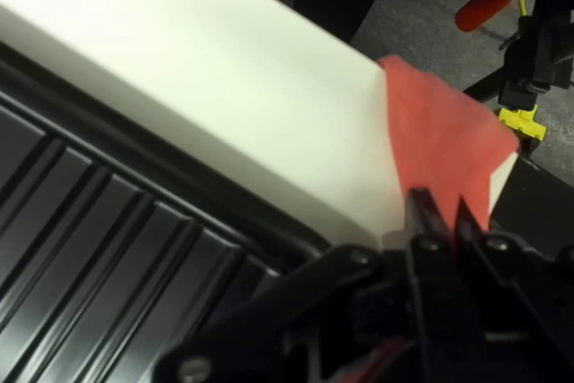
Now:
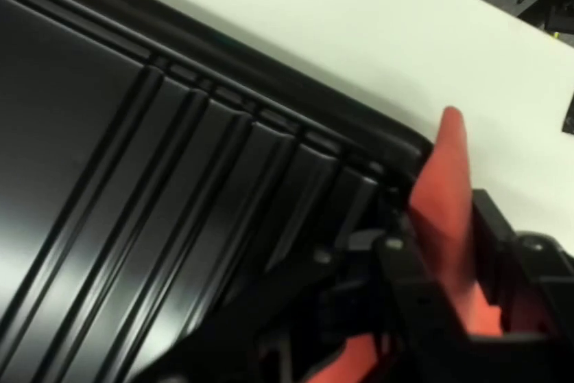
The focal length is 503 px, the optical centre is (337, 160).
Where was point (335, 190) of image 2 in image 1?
[238, 278]
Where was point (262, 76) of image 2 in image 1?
[161, 162]
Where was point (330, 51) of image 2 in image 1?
[250, 129]
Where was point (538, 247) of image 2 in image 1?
on the gripper
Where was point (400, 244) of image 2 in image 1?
on the gripper
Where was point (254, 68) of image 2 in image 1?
[153, 153]
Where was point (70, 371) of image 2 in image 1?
out of view
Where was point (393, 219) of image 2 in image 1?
on the gripper
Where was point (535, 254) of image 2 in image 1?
on the gripper
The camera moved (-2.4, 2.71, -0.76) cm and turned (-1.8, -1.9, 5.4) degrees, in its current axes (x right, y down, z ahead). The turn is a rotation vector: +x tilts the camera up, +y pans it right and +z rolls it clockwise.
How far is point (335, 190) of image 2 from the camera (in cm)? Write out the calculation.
Same point in image 1: (238, 278)
Lens distortion: small
Corrected for the turn = (238, 278) rotated by (1.8, 1.9, -5.4) degrees = (266, 269)
Parallax in y = 269 - 190 = 79 px
Pixels from centre = 269 - 160 = 109 px
Depth = (focal length * move down - pixels from centre * move ahead) / parallax = (503 * 2.71 - 109 * (-0.76)) / 79 = (1363.13 - (-82.84)) / 79 = 1445.97 / 79 = 18.3 cm
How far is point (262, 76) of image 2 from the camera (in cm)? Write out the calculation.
Same point in image 1: (161, 162)
Lens distortion: small
Corrected for the turn = (161, 162) rotated by (1.8, 1.9, -5.4) degrees = (180, 162)
Parallax in y = 162 - 76 = 86 px
Pixels from centre = 162 - 160 = 2 px
Depth = (focal length * move down - pixels from centre * move ahead) / parallax = (503 * 2.71 - 2 * (-0.76)) / 86 = (1363.13 - (-1.52)) / 86 = 1364.65 / 86 = 15.9 cm
